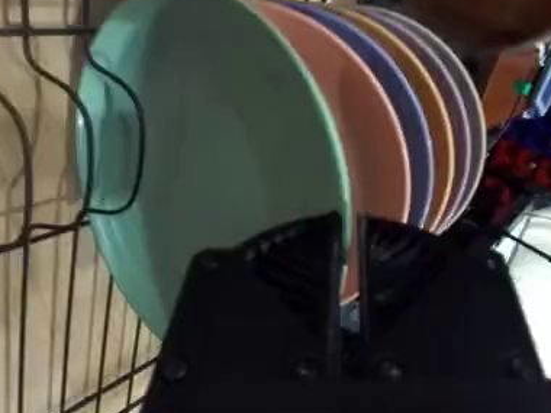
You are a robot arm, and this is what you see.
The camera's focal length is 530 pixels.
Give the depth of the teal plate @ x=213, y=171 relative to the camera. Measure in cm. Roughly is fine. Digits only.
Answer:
24
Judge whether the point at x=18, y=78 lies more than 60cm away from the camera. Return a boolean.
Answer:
false
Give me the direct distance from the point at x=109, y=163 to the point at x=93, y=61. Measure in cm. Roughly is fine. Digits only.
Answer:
5
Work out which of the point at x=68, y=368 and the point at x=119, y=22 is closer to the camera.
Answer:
point at x=119, y=22
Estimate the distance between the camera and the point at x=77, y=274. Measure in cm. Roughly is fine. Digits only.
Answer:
35
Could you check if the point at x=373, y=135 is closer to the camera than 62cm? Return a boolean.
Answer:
true
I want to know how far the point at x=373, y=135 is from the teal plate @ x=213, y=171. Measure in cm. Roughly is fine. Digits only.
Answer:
8
